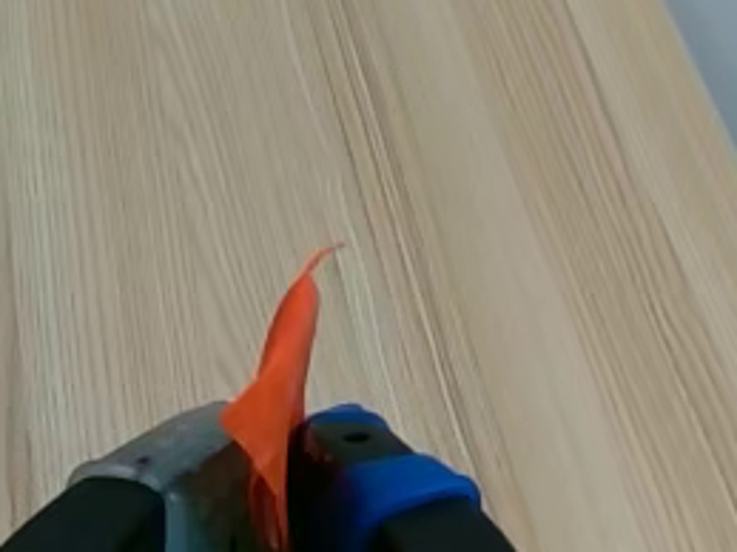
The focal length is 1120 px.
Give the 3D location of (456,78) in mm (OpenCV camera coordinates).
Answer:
(47, -102, 603)

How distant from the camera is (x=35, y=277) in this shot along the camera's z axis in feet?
1.508

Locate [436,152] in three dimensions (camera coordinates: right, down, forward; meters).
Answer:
(0.034, -0.060, 0.566)

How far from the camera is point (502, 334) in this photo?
1.671 ft

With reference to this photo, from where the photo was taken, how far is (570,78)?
24.78 inches

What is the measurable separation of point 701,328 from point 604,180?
95 mm

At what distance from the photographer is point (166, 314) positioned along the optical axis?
46.6cm

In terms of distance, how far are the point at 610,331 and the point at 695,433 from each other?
0.063m

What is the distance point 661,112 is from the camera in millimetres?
635

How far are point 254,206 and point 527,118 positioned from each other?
0.168m

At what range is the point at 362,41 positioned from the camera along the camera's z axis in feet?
1.965

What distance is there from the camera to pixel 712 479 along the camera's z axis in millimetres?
493

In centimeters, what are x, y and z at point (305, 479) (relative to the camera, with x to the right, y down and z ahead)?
(-0.7, 2.3, 12.2)

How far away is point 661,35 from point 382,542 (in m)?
0.625

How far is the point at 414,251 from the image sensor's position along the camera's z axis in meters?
0.523

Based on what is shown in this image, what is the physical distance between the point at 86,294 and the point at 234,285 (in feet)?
0.204

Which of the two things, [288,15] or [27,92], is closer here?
[27,92]

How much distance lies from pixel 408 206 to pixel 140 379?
0.535ft

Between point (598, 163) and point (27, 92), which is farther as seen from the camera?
point (598, 163)

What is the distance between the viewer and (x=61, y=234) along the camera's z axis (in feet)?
1.561
